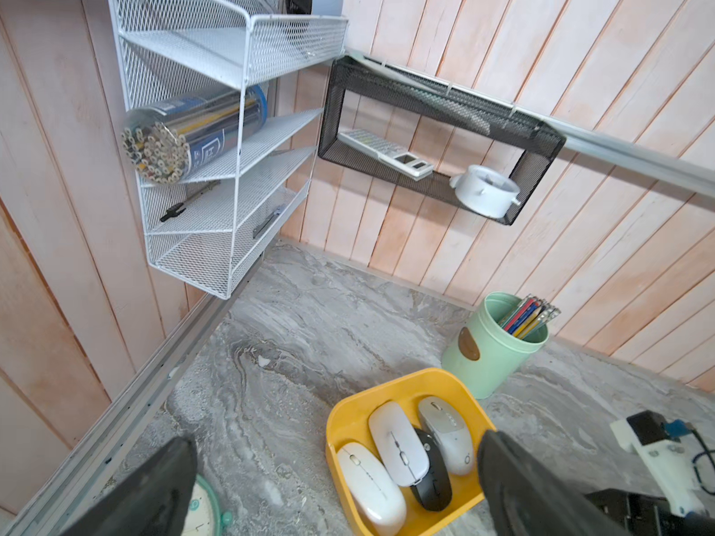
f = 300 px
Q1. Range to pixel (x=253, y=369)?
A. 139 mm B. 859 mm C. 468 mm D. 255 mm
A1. C. 468 mm

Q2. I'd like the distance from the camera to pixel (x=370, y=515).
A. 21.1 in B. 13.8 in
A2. B. 13.8 in

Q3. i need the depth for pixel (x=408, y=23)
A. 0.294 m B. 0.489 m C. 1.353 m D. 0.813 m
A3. B. 0.489 m

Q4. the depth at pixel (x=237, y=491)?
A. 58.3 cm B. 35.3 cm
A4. B. 35.3 cm

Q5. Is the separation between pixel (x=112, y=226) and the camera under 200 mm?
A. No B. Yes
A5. A. No

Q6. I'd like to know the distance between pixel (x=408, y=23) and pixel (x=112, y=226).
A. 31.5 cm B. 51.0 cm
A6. B. 51.0 cm

